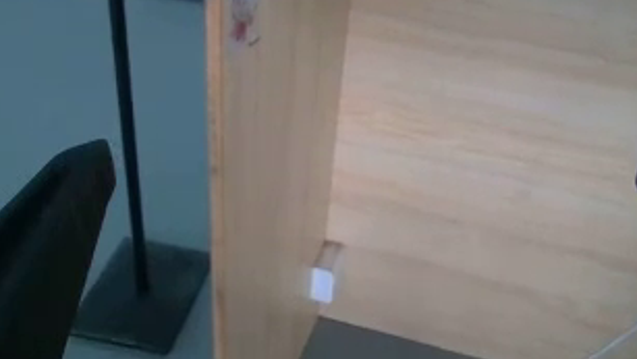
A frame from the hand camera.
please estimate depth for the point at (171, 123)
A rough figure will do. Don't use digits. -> two thousand seventy-three millimetres
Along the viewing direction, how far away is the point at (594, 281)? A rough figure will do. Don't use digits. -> one thousand one hundred ninety-eight millimetres
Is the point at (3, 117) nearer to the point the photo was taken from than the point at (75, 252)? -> no
